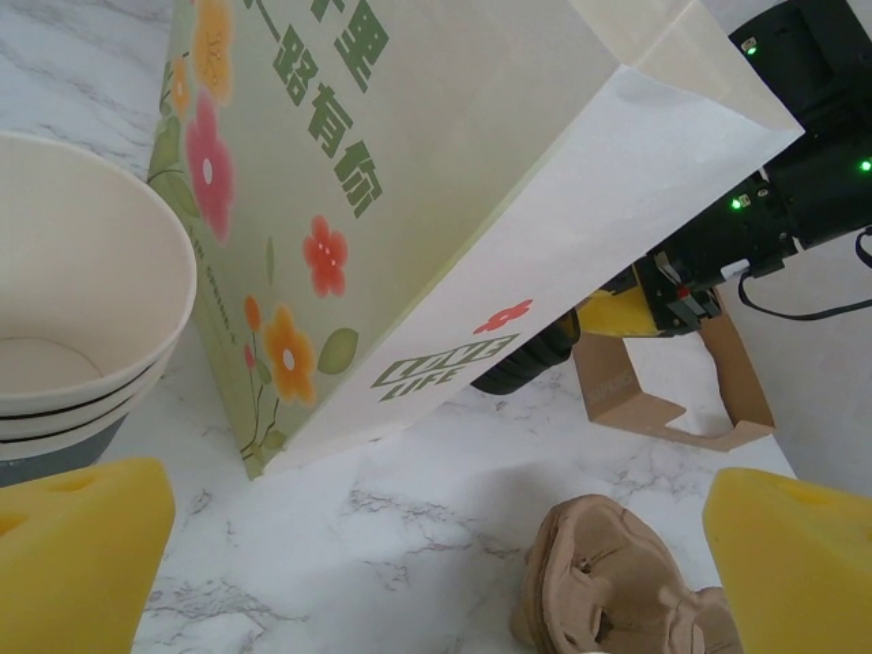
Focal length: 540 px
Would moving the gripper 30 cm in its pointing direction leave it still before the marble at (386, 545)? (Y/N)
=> N
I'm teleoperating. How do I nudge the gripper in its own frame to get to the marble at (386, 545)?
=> 3.1 cm to the left, then 18.9 cm down, then 13.5 cm forward
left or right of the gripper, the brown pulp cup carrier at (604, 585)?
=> Right
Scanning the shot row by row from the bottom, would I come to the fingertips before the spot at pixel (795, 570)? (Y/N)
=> N
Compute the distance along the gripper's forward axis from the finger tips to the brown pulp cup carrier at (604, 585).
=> ~15.3 cm
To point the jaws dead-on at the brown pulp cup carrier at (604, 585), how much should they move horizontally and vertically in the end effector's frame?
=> 10.8 cm to the right, then 24.9 cm down
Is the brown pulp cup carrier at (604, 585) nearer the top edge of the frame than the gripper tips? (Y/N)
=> N
